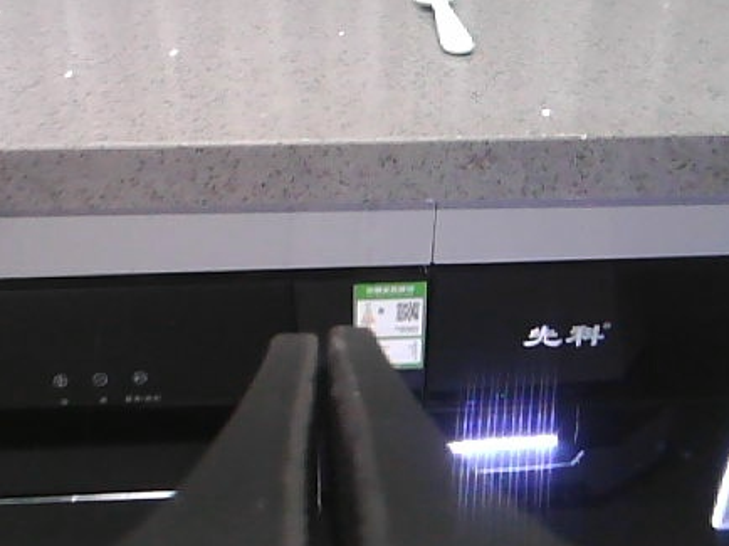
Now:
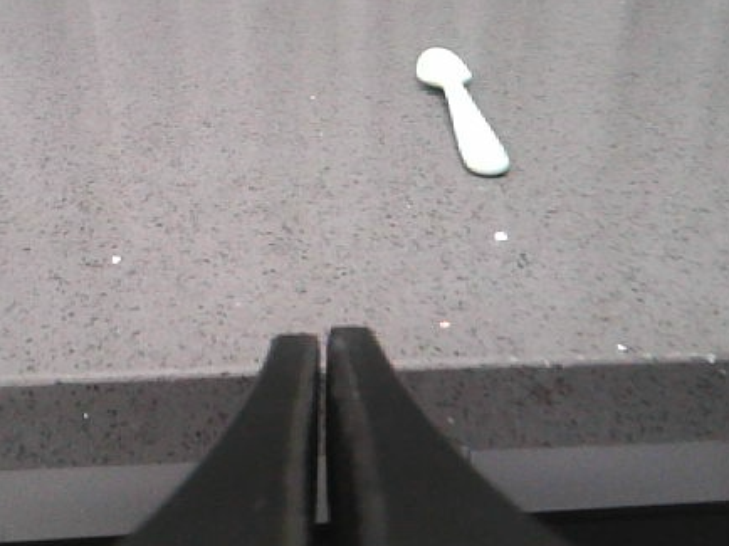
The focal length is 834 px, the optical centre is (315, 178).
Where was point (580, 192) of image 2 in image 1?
[521, 62]
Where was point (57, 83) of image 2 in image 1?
[144, 5]
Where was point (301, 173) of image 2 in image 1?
[326, 54]
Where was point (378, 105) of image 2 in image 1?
[383, 17]
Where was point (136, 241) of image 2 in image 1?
[216, 86]
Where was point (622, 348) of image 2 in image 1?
[528, 132]
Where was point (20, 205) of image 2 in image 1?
[135, 69]
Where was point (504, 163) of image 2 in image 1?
[470, 48]
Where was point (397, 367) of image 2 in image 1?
[386, 141]
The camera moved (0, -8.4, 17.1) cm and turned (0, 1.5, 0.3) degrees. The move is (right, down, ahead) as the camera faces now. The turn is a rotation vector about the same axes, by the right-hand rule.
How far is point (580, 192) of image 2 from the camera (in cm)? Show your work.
Match in image 1: (521, 62)
Lens distortion: small
Corrected for the turn = (521, 62) rotated by (0, -1.5, -0.3) degrees = (497, 62)
Parallax in y = 62 - 192 = -130 px
Pixels from centre = 62 - 178 = -116 px
Depth = (focal length * move down - pixels from centre * move ahead) / parallax = (834 * (-8.4) - (-116) * 17.1) / (-130) = (-7005.6 - (-1983.6)) / (-130) = -5022 / (-130) = 38.6 cm
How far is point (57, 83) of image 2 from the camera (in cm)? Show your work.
Match in image 1: (144, 5)
Lens distortion: small
Corrected for the turn = (144, 5) rotated by (0, -1.5, -0.3) degrees = (120, 5)
Parallax in y = 5 - 83 = -78 px
Pixels from centre = 5 - 178 = -173 px
Depth = (focal length * move down - pixels from centre * move ahead) / parallax = (834 * (-8.4) - (-173) * 17.1) / (-78) = (-7005.6 - (-2958.3)) / (-78) = -4047.3 / (-78) = 51.9 cm
